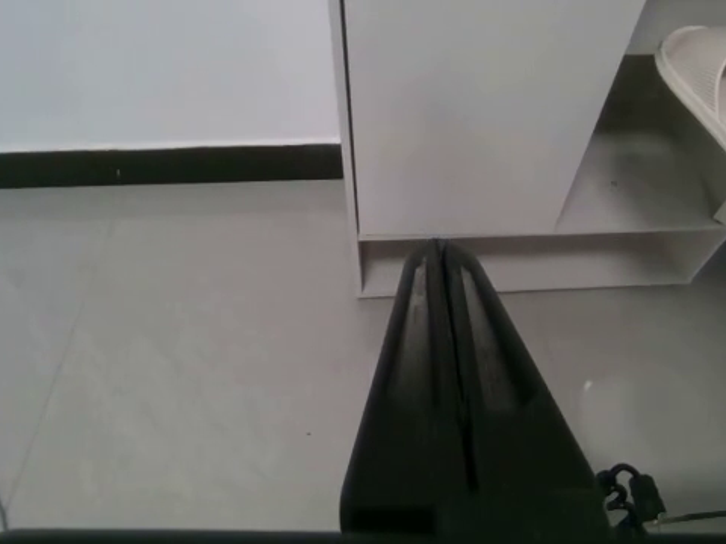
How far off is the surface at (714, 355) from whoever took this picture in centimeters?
58.7
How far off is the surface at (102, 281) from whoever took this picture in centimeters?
67.0
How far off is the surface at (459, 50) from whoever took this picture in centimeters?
37.9
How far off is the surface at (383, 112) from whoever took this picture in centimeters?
42.0
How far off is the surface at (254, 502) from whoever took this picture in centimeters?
50.5
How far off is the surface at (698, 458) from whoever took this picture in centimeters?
51.8
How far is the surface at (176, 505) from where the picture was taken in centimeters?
50.7
